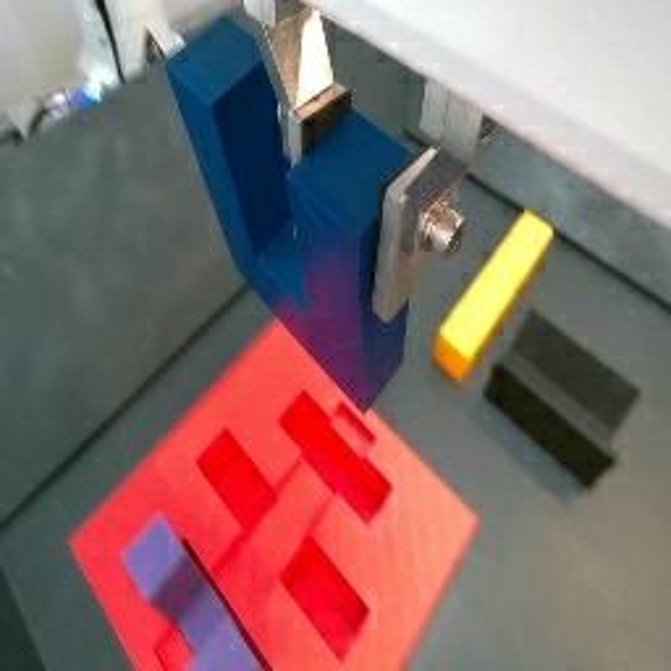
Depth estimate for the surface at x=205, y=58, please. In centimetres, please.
16.7 cm
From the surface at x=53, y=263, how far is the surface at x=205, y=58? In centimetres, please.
31.1 cm
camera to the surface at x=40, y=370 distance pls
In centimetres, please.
39.0 cm
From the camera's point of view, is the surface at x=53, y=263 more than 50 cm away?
no
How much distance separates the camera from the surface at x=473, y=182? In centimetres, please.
60.4 cm
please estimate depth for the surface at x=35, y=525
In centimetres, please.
37.8 cm
